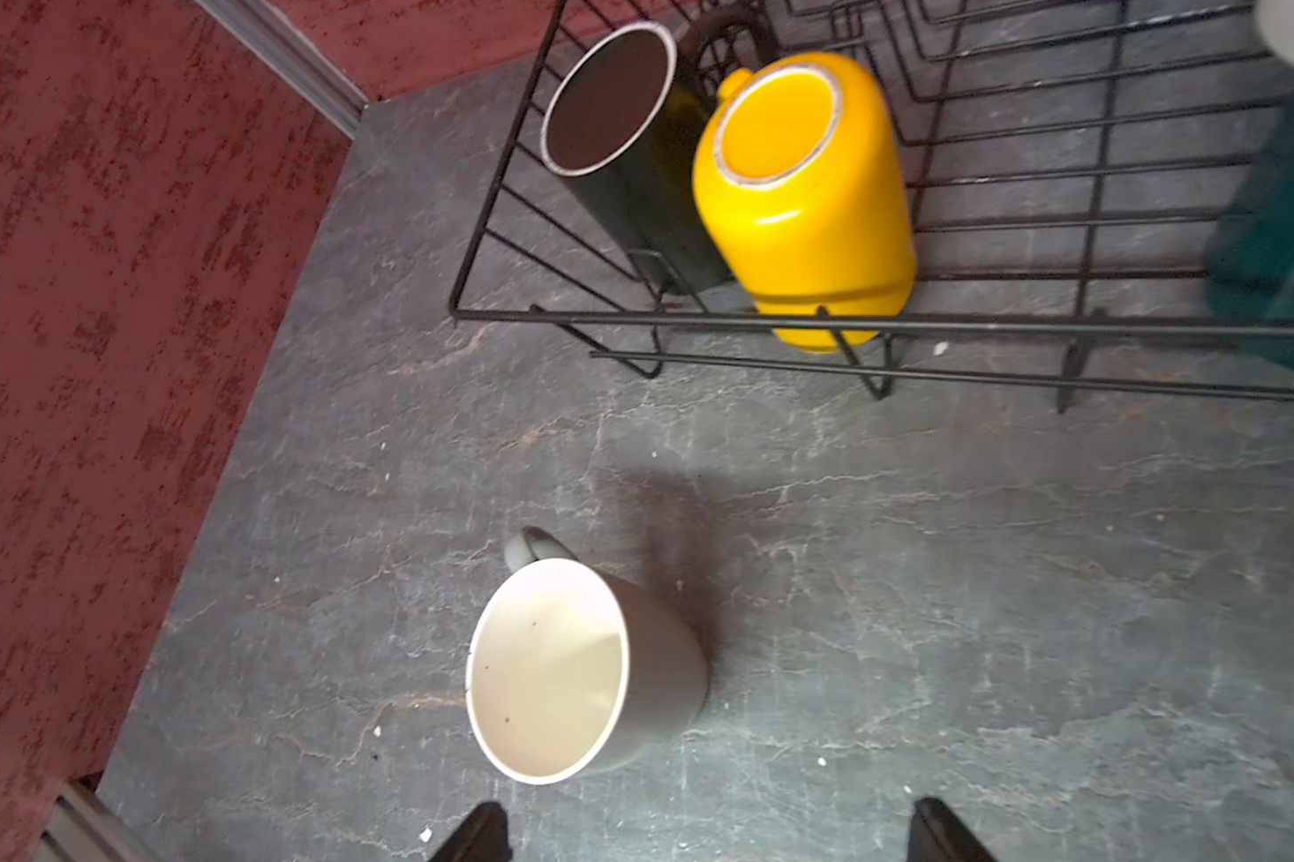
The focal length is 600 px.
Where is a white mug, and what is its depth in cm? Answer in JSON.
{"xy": [588, 672], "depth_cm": 29.5}
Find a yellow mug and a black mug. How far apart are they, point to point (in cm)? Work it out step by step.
Yellow mug: at (800, 194), depth ≈ 22.0 cm
Black mug: at (629, 109), depth ≈ 27.6 cm
Gap across the image ≈ 9.4 cm
Depth gap = 27.6 - 22.0 = 5.6 cm
Straight-line distance = √(gap across the image² + depth gap²) = √(9.4² + 5.6²) = 10.9 cm
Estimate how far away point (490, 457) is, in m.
0.433
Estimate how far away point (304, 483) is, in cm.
52.8
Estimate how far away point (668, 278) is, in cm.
34.0
